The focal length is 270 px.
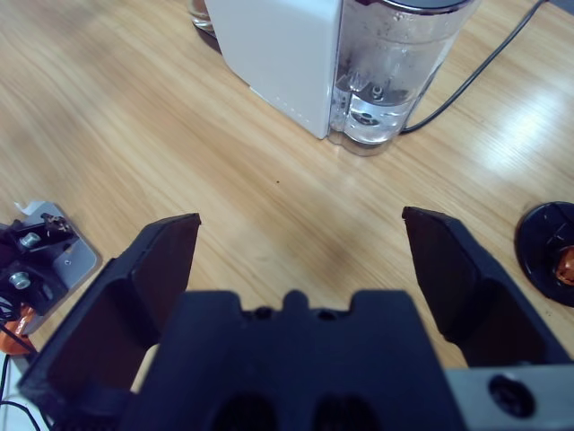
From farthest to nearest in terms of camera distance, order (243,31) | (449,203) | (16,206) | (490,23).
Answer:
(490,23)
(16,206)
(449,203)
(243,31)

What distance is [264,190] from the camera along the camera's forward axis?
0.307 m

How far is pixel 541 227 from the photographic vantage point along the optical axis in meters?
0.271

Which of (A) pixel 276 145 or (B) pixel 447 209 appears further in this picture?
(A) pixel 276 145

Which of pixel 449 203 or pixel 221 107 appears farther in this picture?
pixel 221 107

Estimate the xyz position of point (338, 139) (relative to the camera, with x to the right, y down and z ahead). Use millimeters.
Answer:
(51, -104, 310)

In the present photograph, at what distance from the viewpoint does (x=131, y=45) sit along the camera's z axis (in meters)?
0.383

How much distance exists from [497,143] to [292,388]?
15.03 inches

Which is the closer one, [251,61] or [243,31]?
[243,31]

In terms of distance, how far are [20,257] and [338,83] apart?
1.135ft

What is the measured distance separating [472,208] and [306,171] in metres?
0.187

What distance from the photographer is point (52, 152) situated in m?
0.335

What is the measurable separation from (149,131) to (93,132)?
7.5cm

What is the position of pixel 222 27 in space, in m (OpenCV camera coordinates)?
(-0.079, -0.222, 0.293)

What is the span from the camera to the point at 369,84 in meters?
0.221

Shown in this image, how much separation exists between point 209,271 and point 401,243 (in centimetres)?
20.6

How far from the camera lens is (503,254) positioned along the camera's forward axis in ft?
0.901

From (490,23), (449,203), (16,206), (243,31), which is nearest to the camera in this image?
(243,31)

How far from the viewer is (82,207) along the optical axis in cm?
31.1

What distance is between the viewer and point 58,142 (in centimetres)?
33.9

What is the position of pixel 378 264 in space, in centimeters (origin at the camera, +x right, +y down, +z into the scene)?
(8.7, 3.7, 27.8)

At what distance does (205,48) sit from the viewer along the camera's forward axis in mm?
374

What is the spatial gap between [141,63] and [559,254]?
55.0cm
